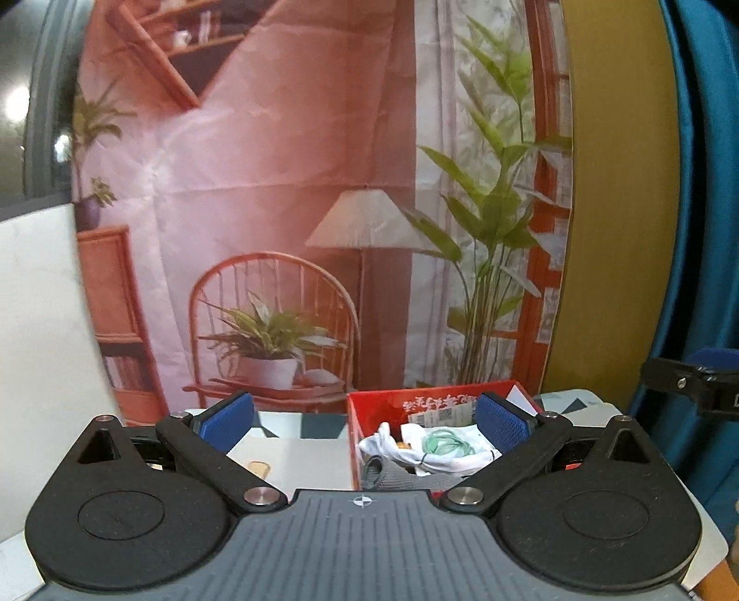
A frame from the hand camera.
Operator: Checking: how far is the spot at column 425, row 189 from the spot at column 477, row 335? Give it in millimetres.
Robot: Looks like 360 mm.
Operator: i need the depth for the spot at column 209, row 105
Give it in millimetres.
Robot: Estimated at 578 mm.
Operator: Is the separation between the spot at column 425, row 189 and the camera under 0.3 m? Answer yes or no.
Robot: no
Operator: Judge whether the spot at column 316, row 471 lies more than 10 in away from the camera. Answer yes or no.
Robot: yes
